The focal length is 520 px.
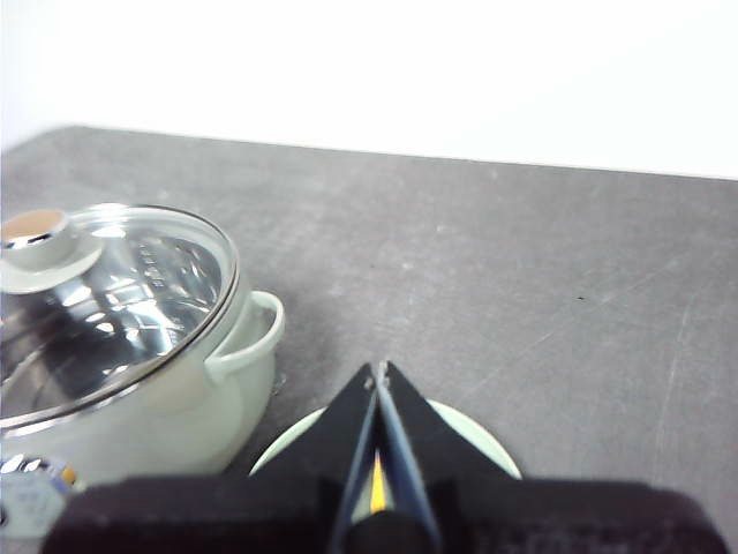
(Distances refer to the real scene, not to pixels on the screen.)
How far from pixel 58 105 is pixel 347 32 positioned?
654mm

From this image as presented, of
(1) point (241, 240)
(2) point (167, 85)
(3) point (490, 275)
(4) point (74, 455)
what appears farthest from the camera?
(2) point (167, 85)

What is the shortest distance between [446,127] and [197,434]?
0.578m

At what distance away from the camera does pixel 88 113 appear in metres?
1.010

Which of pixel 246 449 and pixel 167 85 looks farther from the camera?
pixel 167 85

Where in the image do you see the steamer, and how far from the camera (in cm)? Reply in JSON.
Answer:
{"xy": [174, 394], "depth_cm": 31.5}

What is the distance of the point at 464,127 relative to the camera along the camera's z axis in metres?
0.758

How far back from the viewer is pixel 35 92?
1028mm

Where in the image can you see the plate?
(479, 438)

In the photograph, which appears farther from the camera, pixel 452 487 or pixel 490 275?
pixel 490 275

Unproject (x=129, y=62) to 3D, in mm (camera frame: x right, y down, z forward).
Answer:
(-427, -366, 898)

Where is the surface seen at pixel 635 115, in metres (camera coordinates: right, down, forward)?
(0.327, -0.203, 0.664)

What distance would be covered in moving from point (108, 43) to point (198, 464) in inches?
32.31

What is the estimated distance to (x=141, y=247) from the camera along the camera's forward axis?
44.0 centimetres

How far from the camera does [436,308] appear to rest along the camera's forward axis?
529 millimetres

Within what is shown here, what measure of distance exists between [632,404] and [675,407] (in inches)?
1.24

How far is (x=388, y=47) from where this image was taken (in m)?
0.727

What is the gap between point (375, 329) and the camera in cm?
51.2

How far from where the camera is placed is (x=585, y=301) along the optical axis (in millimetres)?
517
